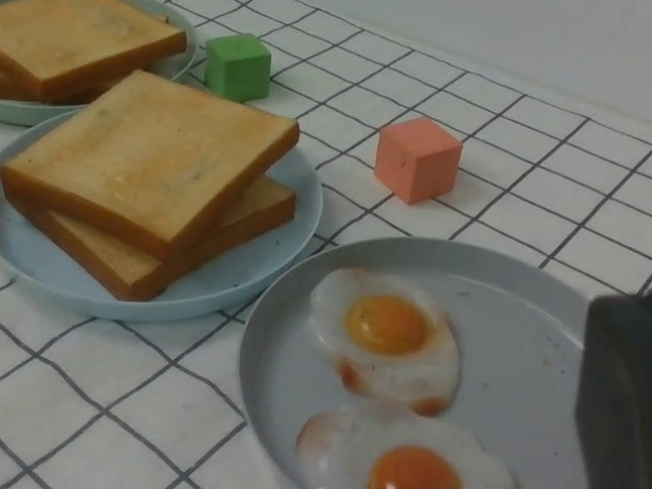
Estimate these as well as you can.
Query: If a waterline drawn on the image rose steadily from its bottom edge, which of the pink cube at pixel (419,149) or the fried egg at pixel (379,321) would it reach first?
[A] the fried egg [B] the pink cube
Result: [A] the fried egg
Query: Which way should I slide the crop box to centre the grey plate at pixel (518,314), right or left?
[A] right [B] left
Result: [A] right
